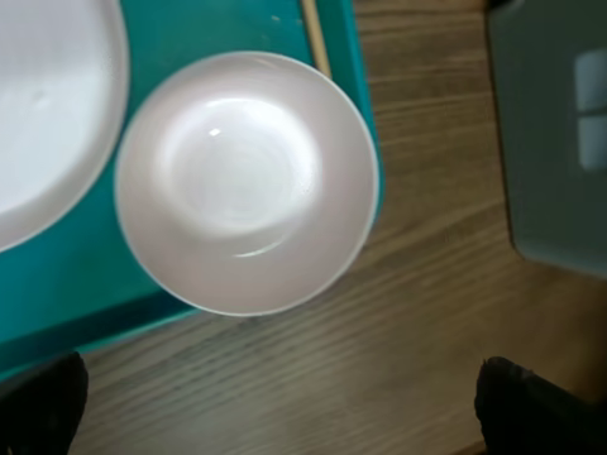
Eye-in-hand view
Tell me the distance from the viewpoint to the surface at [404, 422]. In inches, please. 12.1 inches
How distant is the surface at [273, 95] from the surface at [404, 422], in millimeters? 251 millimeters
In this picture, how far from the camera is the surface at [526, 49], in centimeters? 23.8 centimeters
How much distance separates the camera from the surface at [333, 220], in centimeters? 22.1 centimeters
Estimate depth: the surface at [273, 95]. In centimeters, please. 20.2 centimeters
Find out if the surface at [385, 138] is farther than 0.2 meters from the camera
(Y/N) Y
